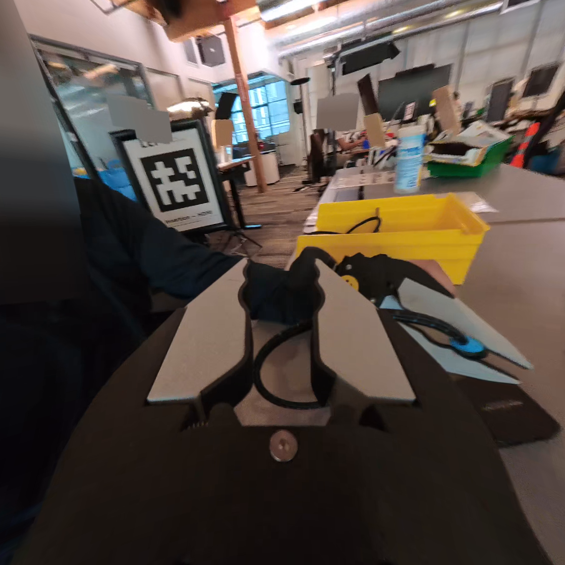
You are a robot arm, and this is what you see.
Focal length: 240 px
How much greater is the camera distance to the spot at (x=271, y=247) than to the spot at (x=536, y=332) (m)?
Answer: 2.38m
how far away is the spot at (x=536, y=332) from the spot at (x=328, y=182)
Measure in m.
Answer: 4.75m
Let me know the depth of the spot at (x=263, y=327). Measure in m.
Answer: 0.39m
How far are the spot at (x=146, y=80) and the spot at (x=263, y=327) from each other (m)?
Answer: 5.42m
What is the Euclidean distance between the spot at (x=205, y=128) and the spot at (x=309, y=15) (m)?
Answer: 6.50m
